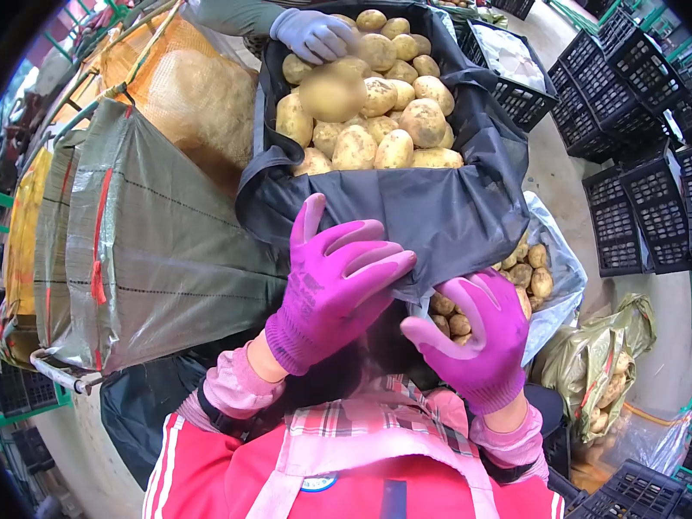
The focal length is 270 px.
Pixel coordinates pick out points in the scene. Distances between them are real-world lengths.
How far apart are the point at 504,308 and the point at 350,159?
10.50 inches

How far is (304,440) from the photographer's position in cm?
21.3

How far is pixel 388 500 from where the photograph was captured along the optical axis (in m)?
0.155

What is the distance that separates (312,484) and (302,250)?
207 millimetres

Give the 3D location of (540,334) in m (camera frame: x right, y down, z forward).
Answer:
(0.506, 0.189, 0.536)

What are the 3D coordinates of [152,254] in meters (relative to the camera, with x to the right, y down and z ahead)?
(-0.241, -0.011, 0.267)

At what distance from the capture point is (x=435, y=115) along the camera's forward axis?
328mm

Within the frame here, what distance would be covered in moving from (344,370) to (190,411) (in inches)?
11.80

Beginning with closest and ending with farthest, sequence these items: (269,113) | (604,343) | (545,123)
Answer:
(269,113) → (604,343) → (545,123)

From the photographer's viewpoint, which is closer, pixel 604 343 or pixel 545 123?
pixel 604 343

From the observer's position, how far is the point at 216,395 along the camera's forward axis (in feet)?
0.816

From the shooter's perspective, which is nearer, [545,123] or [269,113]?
[269,113]

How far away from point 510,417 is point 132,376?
0.927 meters

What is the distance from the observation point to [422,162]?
0.360 metres

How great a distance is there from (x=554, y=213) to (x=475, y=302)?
1059 mm

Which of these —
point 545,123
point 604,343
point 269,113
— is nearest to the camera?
point 269,113

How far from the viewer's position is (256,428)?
0.272 meters

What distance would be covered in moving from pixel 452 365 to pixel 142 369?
2.700 ft

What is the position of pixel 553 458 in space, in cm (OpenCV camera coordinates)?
(76.3, 72.8, 53.8)

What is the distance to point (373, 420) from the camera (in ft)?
0.800

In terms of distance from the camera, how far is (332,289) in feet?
0.662

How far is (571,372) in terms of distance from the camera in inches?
18.23
